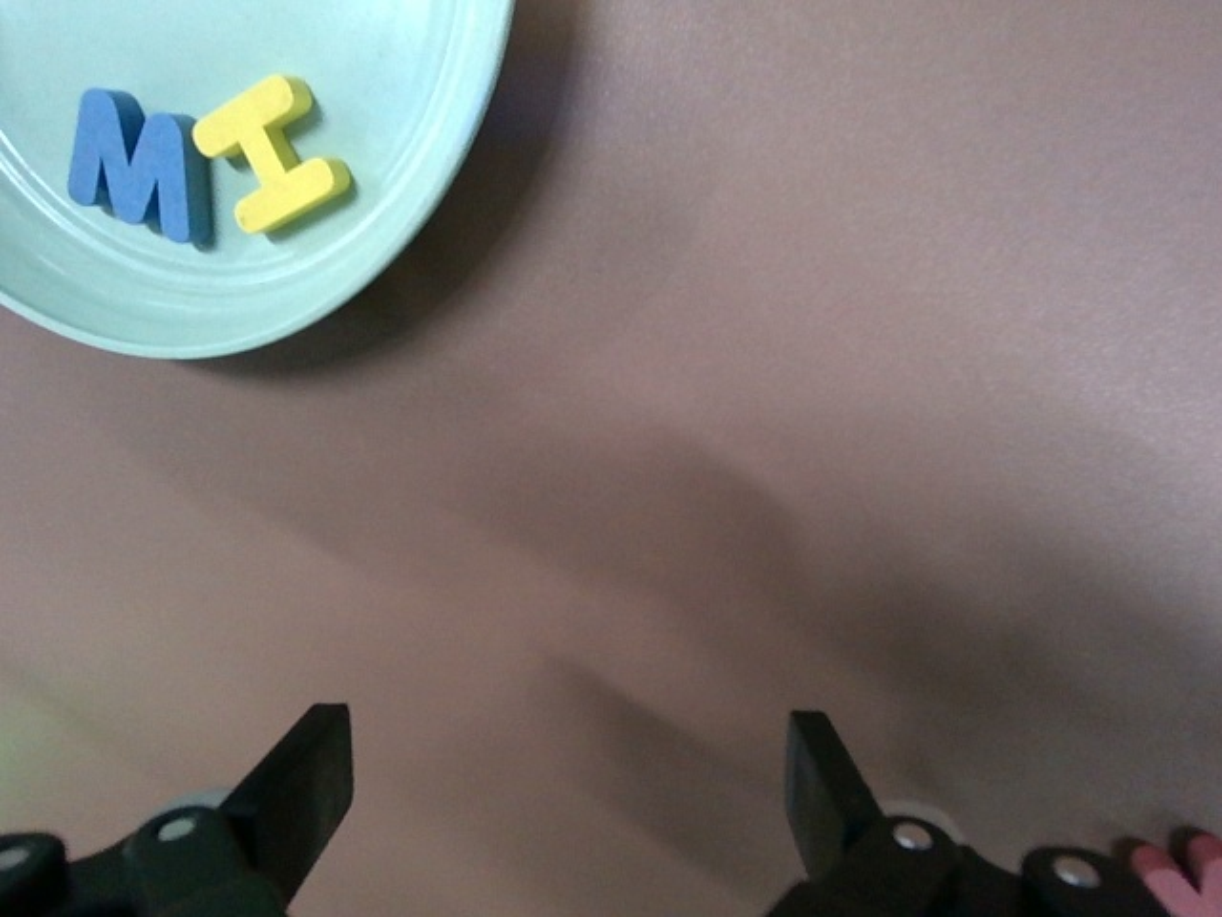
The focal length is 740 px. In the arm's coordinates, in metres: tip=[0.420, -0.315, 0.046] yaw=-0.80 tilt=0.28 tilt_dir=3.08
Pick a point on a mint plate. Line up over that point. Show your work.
Mint plate: pixel (285, 314)
Going straight down, the gripper lands at: (620, 629)
Offset right in the picture ~ -0.078 m
Offset up in the picture ~ 0.092 m
Picture right, in the arm's axes = (cos(yaw), sin(yaw)) = (cos(-0.80), sin(-0.80)) = (0.697, -0.717)
Picture up, in the arm's axes = (-sin(yaw), cos(yaw)) = (0.717, 0.697)
Move = offset right * picture right + offset up * picture up = -0.078 * (0.697, -0.717) + 0.092 * (0.717, 0.697) = (0.012, 0.120) m
Target = tip + move = (0.420, -0.315) + (0.012, 0.120) = (0.432, -0.195) m
Distance to move = sqrt(0.012**2 + 0.120**2) = 0.121 m
Lined up to begin with (within 0.02 m)? 0.121 >= 0.02, so no
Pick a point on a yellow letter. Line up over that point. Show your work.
Yellow letter: pixel (273, 155)
Going straight down, the gripper lands at: (620, 629)
Offset right in the picture ~ -0.081 m
Offset up in the picture ~ 0.130 m
Picture right, in the arm's axes = (cos(yaw), sin(yaw)) = (cos(-0.80), sin(-0.80)) = (0.697, -0.717)
Picture up, in the arm's axes = (-sin(yaw), cos(yaw)) = (0.717, 0.697)
Move = offset right * picture right + offset up * picture up = -0.081 * (0.697, -0.717) + 0.130 * (0.717, 0.697) = (0.037, 0.149) m
Target = tip + move = (0.420, -0.315) + (0.037, 0.149) = (0.457, -0.166) m
Distance to move = sqrt(0.037**2 + 0.149**2) = 0.154 m
Lined up to begin with (within 0.02 m)? 0.154 >= 0.02, so no
